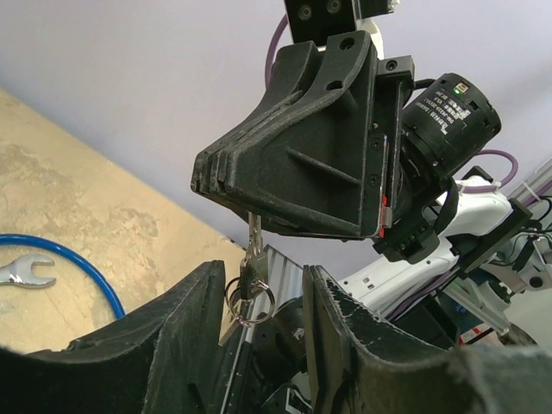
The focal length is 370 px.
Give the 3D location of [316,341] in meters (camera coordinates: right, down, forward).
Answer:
(0.012, 0.039, 0.106)

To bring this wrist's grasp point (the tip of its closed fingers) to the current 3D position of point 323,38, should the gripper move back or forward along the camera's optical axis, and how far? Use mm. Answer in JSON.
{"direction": "forward", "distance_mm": 77}

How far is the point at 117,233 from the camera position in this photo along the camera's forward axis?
22.82 inches

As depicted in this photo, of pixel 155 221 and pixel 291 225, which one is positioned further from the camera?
pixel 155 221

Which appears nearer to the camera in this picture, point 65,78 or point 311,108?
point 311,108

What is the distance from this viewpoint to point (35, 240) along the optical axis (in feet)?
1.552

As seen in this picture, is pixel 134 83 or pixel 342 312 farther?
pixel 134 83

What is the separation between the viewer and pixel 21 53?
687mm

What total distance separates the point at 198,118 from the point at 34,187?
292mm

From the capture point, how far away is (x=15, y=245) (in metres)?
0.462

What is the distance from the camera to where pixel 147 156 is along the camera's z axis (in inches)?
29.23

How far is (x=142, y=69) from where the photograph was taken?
66.9 cm

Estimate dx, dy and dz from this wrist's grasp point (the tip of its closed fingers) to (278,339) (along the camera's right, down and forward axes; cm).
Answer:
(0.8, 15.1, 34.4)

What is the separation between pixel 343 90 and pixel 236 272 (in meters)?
0.563

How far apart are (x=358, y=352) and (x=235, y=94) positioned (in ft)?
2.134

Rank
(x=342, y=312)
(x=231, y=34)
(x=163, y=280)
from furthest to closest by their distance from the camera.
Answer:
(x=231, y=34) > (x=163, y=280) > (x=342, y=312)

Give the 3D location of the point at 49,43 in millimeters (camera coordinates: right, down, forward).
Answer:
(-409, -295, 673)

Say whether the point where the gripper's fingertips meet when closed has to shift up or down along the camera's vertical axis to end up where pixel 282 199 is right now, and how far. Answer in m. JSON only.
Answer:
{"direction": "up", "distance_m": 0.028}

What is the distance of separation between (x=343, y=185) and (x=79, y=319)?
0.406m

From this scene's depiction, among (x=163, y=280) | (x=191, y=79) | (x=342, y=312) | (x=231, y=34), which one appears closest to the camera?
(x=342, y=312)

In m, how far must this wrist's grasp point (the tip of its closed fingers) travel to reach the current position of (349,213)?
0.049

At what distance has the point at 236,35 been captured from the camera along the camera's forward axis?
0.623 m

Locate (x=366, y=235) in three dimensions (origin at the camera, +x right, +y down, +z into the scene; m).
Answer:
(0.041, 0.013, 0.167)

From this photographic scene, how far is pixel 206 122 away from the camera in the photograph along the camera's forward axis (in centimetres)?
69.6

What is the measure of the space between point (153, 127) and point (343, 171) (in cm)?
61.7

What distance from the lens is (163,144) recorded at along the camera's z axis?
0.727m

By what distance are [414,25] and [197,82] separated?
374 millimetres
